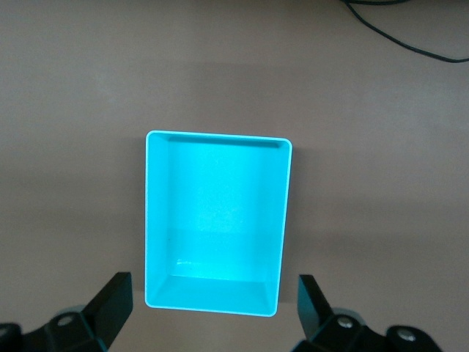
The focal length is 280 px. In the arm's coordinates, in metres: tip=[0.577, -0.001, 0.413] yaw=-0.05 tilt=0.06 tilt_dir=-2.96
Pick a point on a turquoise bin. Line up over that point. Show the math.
Turquoise bin: at (217, 187)
Going straight down, the gripper lands at: (240, 180)
Gap right in the image ≈ -0.045 m
Gap up in the image ≈ -0.013 m
Image right, in the arm's axes = (cos(yaw), sin(yaw)) = (cos(-0.05), sin(-0.05)) = (0.999, -0.050)
Image up, in the arm's axes = (-sin(yaw), cos(yaw)) = (0.050, 0.999)
Move = gap right * image right + gap up * image up = -0.045 * (0.999, -0.050) + (-0.013) * (0.050, 0.999) = (-0.046, -0.011) m
New position = tip + move = (0.577, -0.001) + (-0.046, -0.011) = (0.531, -0.012) m
Distance to move = sqrt((-0.046)^2 + (-0.011)^2) = 0.047 m
Lined up already (within 0.02 m)? 0.047 >= 0.02, so no
